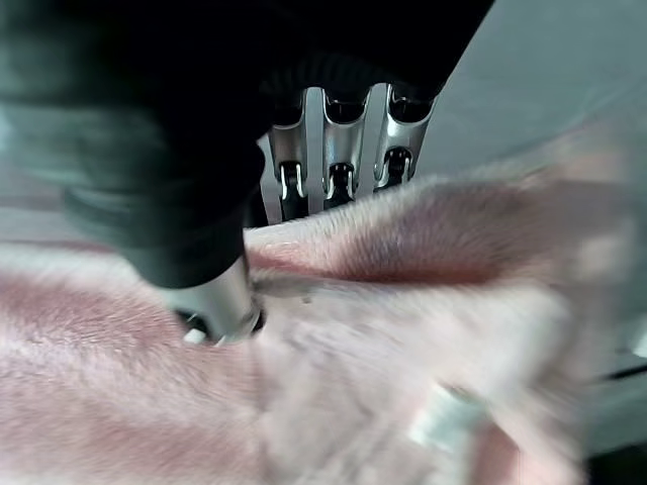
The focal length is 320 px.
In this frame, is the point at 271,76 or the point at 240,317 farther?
the point at 240,317

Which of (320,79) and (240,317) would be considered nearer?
(320,79)

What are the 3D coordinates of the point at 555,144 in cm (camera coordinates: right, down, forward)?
(16.5, -7.5, 21.3)

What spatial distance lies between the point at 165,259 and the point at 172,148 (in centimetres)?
3.4

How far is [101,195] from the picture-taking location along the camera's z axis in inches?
2.72

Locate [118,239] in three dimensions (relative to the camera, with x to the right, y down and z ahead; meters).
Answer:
(-0.046, -0.004, 0.079)

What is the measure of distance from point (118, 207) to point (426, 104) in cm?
10.8

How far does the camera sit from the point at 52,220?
17.2 cm

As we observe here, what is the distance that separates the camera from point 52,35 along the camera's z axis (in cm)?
4.6

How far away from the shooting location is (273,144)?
13.7cm

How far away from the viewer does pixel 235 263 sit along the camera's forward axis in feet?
0.34

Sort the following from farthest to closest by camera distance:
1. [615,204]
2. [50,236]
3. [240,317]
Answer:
[615,204] → [50,236] → [240,317]

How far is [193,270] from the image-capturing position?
0.307 ft

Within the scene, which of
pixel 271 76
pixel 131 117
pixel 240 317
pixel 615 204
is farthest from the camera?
pixel 615 204

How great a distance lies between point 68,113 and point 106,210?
0.02 m

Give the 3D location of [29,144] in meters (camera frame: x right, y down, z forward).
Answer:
(-0.052, -0.021, 0.059)

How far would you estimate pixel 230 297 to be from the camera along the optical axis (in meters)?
0.11

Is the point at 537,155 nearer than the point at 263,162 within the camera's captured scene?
No

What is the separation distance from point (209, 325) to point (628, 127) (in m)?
0.30

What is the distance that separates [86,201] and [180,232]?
0.067 feet

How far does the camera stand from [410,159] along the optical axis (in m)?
0.14

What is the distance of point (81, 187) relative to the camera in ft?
0.22

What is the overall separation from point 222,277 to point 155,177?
4.3 cm
